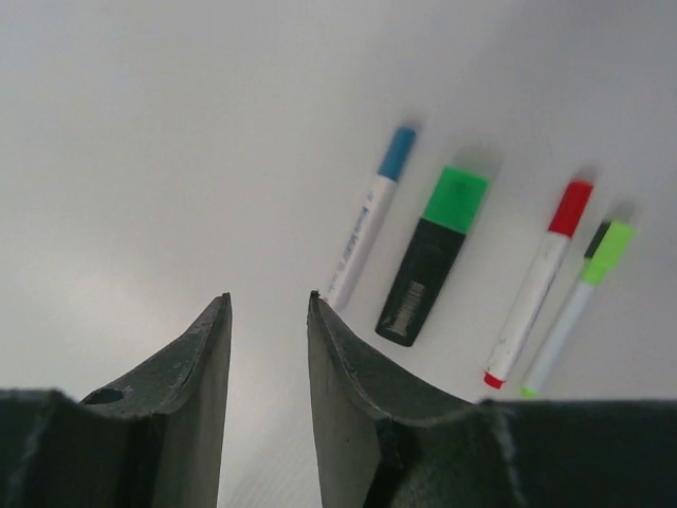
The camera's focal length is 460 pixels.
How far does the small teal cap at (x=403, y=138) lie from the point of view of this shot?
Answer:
Estimated at 260 millimeters.
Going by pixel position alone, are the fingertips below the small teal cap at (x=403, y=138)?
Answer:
Yes.
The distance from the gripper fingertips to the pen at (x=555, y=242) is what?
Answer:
Looks like 184 millimeters.
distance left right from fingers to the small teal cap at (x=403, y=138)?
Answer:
76 millimeters to the right to line up with the small teal cap at (x=403, y=138).
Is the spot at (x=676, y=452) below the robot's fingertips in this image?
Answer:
Yes.
